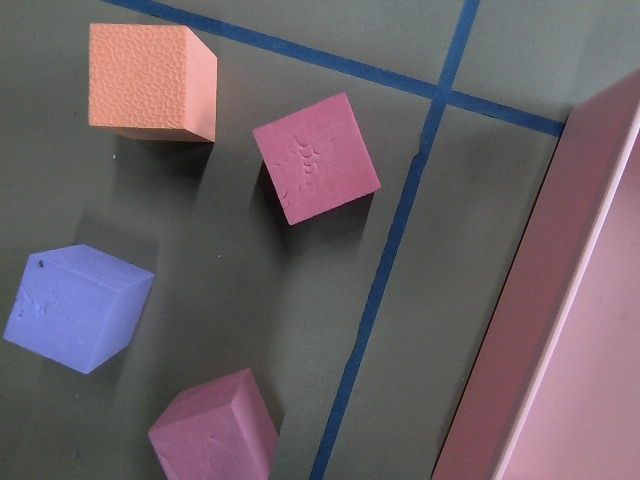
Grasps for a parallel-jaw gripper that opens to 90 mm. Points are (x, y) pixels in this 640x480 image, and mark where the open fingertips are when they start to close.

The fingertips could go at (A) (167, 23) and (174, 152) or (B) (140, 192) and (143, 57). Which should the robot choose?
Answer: A

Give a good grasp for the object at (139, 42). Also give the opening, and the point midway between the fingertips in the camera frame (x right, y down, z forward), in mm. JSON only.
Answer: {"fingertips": [[167, 153], [168, 22]], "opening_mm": 84, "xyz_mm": [-101, -99, 304]}

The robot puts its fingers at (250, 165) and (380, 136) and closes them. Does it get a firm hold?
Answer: Yes

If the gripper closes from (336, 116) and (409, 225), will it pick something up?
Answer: No

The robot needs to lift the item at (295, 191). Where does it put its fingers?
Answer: [[262, 186], [378, 140]]

